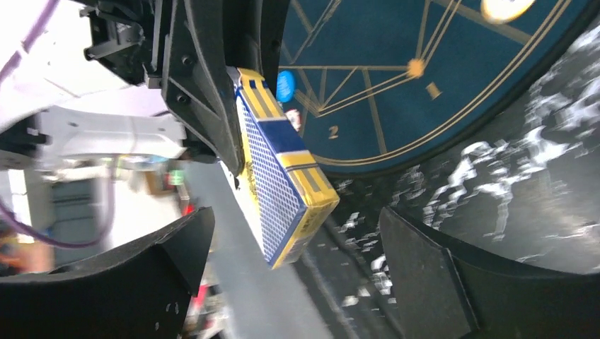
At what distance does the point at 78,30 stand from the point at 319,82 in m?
0.281

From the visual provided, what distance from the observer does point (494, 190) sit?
0.274 m

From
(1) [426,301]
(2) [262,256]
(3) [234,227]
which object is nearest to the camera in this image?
(1) [426,301]

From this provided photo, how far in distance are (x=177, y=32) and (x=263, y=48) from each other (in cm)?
5.1

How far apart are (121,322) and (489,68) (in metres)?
0.308

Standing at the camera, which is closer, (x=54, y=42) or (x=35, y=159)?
(x=54, y=42)

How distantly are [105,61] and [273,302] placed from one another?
51.5cm

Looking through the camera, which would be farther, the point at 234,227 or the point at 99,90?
the point at 234,227

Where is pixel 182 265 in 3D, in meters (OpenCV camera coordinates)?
(-0.042, 0.033, 0.108)

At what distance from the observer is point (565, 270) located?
0.239m

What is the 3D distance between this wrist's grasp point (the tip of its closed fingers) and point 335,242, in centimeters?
32.5

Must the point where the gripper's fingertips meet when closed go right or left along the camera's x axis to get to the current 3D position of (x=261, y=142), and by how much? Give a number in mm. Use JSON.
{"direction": "left", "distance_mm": 19}

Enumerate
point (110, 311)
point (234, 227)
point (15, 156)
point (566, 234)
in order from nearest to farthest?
point (110, 311)
point (566, 234)
point (15, 156)
point (234, 227)

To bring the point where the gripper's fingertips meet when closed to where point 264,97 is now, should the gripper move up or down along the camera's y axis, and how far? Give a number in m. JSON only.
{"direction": "up", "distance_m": 0.063}

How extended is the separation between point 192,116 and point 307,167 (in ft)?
0.357

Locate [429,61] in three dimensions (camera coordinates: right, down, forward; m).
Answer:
(0.129, -0.111, 0.305)

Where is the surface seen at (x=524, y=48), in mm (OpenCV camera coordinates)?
(179, -99, 242)

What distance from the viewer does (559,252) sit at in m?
0.241

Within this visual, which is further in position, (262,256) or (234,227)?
(234,227)

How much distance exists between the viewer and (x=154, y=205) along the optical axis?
198.7cm

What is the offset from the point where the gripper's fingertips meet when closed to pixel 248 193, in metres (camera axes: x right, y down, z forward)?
(-0.030, -0.006, 0.038)

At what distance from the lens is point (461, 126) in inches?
11.30

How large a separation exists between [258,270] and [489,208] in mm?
488

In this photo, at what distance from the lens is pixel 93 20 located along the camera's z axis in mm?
259

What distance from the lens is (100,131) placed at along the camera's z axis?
436mm

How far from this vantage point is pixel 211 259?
0.880m

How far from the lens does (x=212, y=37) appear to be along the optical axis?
17.2cm
